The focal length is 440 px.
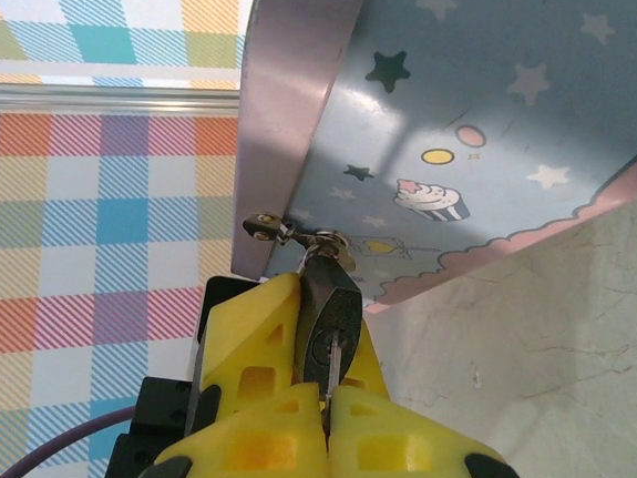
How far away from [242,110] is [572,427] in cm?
15.9

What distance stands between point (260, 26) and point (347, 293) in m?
0.062

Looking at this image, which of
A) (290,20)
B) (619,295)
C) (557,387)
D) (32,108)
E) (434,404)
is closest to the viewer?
(290,20)

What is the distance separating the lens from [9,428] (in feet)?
2.152

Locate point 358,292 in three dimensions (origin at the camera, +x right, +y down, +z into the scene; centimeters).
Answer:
(1.0, 1.3, 10.6)

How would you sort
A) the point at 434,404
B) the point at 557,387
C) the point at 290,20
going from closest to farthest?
the point at 290,20, the point at 557,387, the point at 434,404

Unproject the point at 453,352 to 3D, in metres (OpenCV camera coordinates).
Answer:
(0.074, 0.062, 0.236)

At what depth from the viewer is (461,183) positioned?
92 mm

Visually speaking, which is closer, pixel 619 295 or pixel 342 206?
pixel 342 206

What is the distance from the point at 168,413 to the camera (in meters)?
0.165

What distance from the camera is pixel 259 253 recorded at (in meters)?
0.164

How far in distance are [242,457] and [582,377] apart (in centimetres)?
13.3

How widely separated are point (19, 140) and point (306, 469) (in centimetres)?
93.9

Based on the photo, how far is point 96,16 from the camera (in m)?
0.676

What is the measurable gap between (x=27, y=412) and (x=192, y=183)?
0.461 m

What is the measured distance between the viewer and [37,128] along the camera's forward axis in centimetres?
80.7

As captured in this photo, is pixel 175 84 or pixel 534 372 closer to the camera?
pixel 534 372

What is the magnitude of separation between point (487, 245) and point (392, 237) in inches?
1.02

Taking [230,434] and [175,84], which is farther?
[175,84]

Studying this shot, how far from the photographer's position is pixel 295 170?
4.03 inches

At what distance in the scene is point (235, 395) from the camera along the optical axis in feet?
0.388

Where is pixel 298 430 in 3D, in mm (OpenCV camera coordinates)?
(-3, 31, 70)

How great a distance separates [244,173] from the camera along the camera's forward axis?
0.108m
